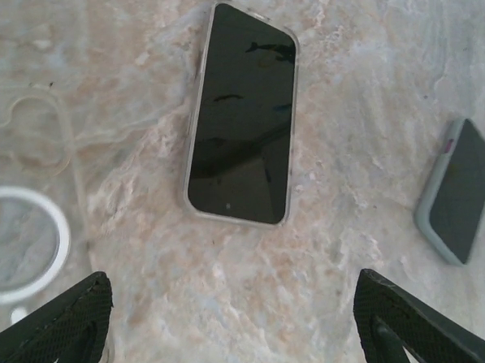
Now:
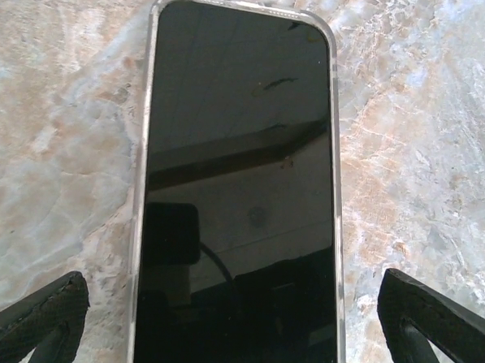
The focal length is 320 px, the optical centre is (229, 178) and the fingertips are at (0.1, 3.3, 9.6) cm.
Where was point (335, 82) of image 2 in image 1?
[297, 68]
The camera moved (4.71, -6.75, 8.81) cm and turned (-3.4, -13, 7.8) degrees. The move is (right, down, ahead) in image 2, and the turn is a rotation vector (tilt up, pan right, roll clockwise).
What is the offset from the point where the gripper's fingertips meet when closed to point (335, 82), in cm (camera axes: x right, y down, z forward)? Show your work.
In image 1: (297, 68)
Lens distortion: small
Without the rotation = (297, 68) rotated by (3.4, 13, -7.8) degrees = (362, 23)
Parallax in y = 23 - 82 = -59 px
Pixels from centre = 23 - 178 = -155 px
Depth = (focal length × move down - pixels from centre × move ahead) / parallax = (320 × (-6.75) - (-155) × 8.81) / (-59) = (-2160 - (-1365.55)) / (-59) = -794.45 / (-59) = 13.5 cm
Right of the camera = (x - centre x) × depth / focal length = (335 - 229) × 13.5 / 320 = 4.5 cm
Down from the camera = (y - centre y) × depth / focal length = (82 - 178) × 13.5 / 320 = -4.0 cm
From the fingertips = (right, down, depth) - fingertips = (4.5, -4.0, 13.5) - (0.1, 3.3, 9.6) = (4.4, -7.3, 3.9) cm
Is that point where the fingertips would close? no
